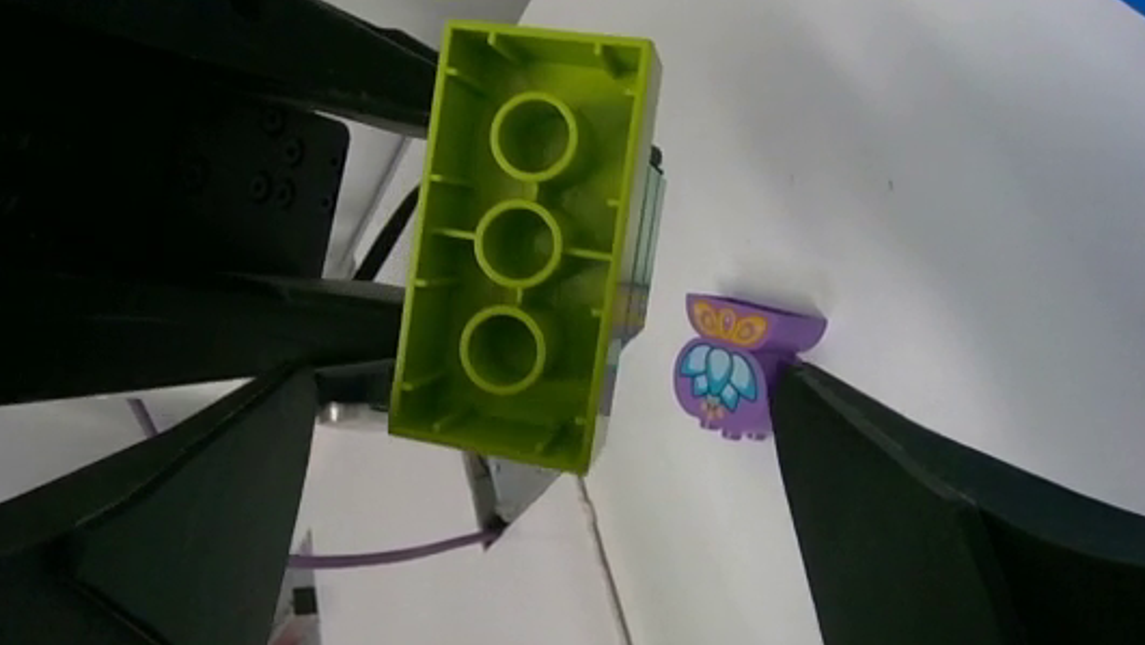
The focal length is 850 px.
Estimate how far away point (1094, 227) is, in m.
0.29
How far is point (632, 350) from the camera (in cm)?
50.5
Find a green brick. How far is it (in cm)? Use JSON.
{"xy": [540, 130], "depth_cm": 13.1}
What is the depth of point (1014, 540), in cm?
7.2
